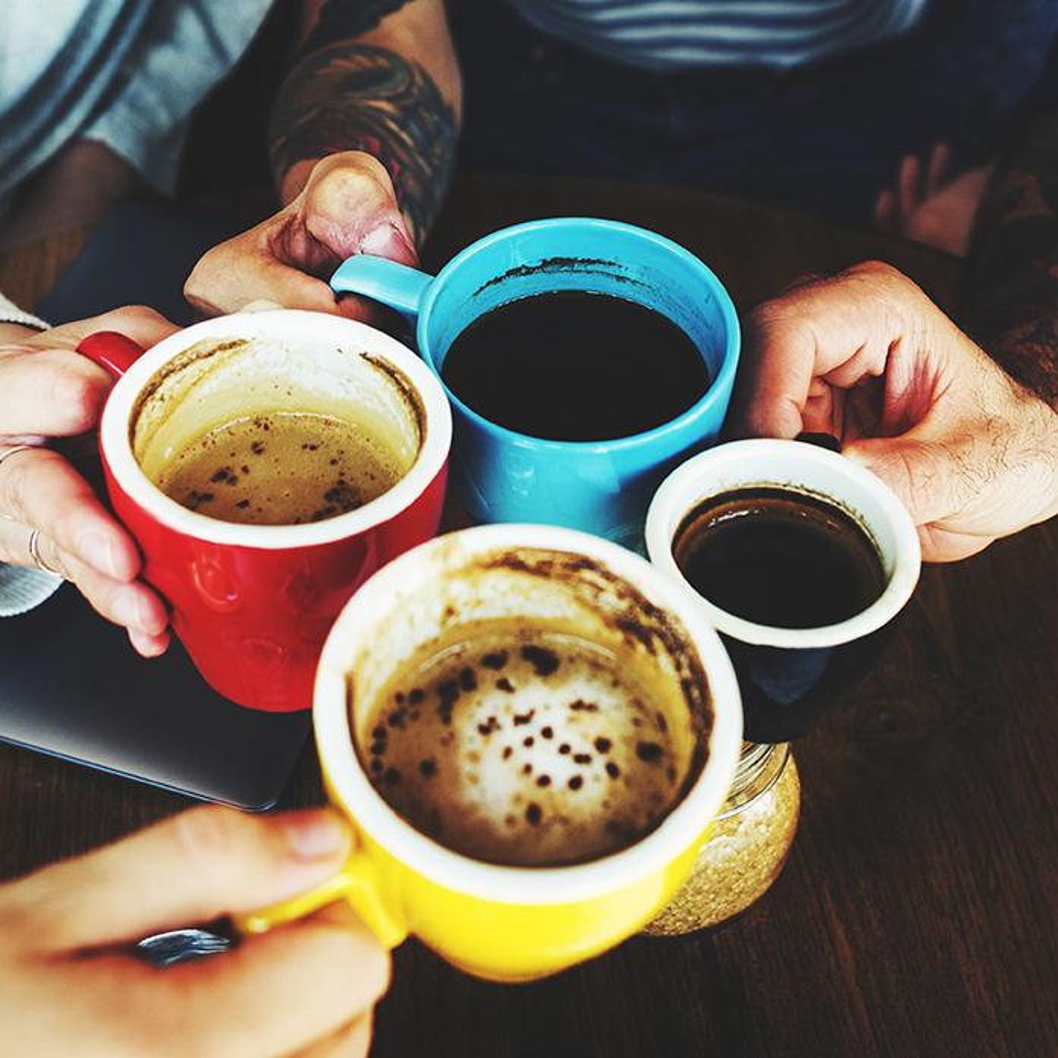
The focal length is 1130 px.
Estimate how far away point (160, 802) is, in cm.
35.4
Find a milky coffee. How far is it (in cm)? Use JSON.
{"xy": [527, 746], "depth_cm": 26.5}
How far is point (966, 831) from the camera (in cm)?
35.4
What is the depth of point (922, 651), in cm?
39.5
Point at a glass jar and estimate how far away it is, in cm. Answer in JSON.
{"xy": [739, 844], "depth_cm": 32.6}
